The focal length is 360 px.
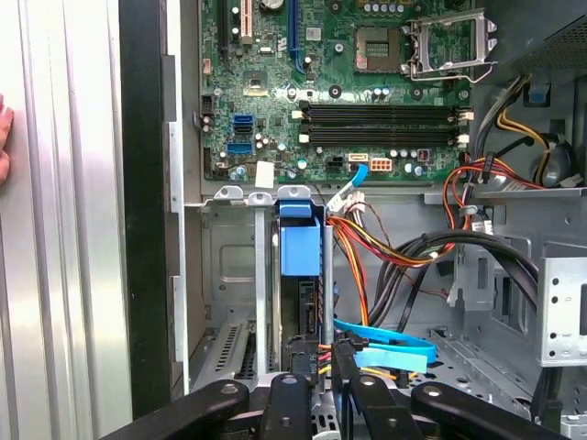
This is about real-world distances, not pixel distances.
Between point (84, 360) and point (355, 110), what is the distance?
350 mm

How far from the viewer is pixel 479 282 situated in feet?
0.983

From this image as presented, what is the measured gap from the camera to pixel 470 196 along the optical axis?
1.049ft

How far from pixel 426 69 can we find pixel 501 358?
253 mm

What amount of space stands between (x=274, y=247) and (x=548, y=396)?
0.618ft

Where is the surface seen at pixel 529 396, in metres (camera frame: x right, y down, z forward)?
(0.162, 0.118, 0.246)

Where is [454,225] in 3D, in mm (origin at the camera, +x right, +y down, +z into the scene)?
(144, 1, 324)

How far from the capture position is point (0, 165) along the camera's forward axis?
0.322 m

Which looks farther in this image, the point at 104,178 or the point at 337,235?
the point at 104,178

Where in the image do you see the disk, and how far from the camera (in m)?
(300,253), 0.193 m

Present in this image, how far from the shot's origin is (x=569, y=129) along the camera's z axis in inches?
13.59

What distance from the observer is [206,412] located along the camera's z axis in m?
0.095

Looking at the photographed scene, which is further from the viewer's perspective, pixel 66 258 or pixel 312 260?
pixel 66 258

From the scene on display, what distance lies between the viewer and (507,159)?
347mm

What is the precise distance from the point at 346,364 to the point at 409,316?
9.66 inches

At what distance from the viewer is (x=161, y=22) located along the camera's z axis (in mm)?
170

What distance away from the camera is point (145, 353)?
17.7cm

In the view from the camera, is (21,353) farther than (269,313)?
Yes
